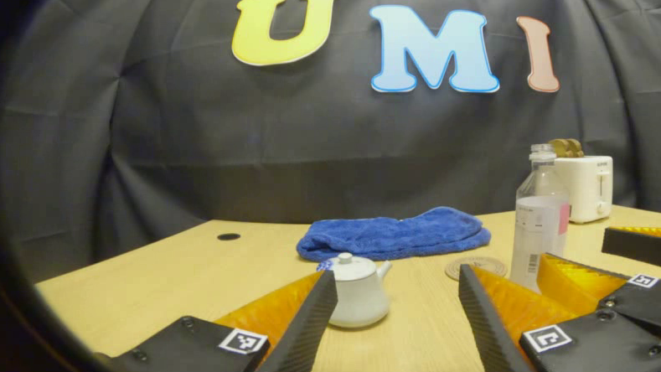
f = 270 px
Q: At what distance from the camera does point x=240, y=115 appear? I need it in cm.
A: 71.4 cm
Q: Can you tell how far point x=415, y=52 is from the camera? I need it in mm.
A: 634 mm
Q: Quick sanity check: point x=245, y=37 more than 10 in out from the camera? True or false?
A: true
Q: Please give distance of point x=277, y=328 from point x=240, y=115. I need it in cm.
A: 72.4 cm
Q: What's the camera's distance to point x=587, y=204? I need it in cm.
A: 37.1 cm
